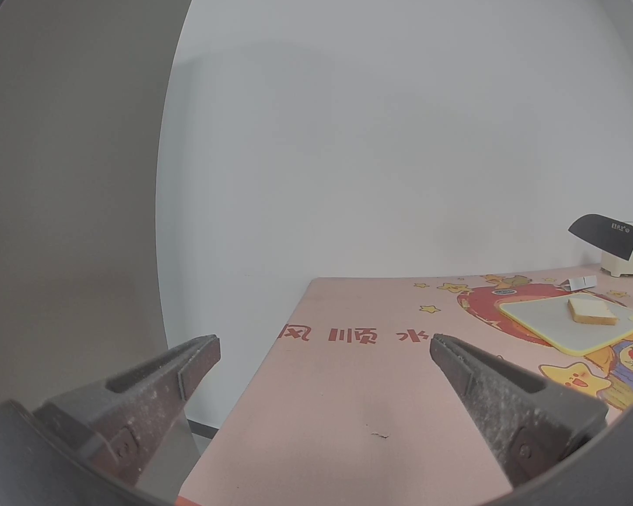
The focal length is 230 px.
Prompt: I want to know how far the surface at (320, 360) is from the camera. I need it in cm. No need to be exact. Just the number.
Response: 24

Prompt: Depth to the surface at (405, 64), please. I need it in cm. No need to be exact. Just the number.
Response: 51

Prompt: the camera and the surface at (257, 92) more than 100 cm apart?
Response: No.

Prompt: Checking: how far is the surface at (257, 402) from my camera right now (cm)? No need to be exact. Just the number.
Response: 17

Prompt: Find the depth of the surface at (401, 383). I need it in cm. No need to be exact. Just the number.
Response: 20

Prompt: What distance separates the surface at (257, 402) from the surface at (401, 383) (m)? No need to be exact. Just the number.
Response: 0.13

